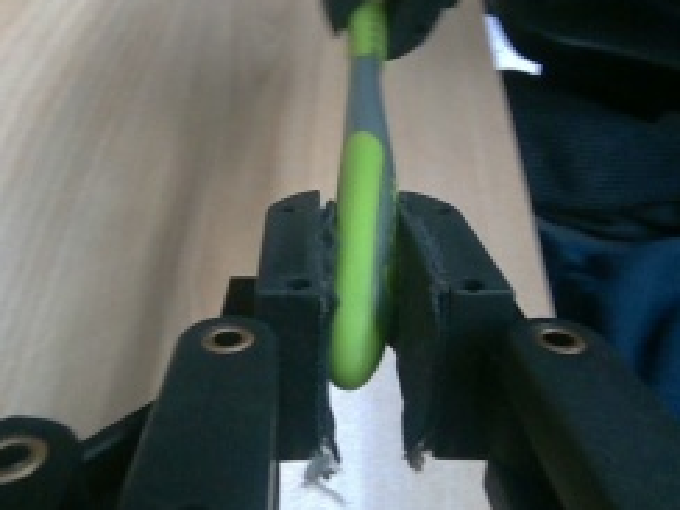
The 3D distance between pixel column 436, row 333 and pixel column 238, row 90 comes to 201mm.
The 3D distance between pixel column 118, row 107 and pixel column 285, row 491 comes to 152mm.
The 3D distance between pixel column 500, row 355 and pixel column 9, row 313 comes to 148mm.
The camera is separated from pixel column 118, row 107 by 226mm.
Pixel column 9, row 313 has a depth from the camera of 169mm.
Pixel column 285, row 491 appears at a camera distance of 170mm.
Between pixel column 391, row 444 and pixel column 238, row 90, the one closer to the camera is pixel column 391, row 444.
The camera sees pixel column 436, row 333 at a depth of 79mm.
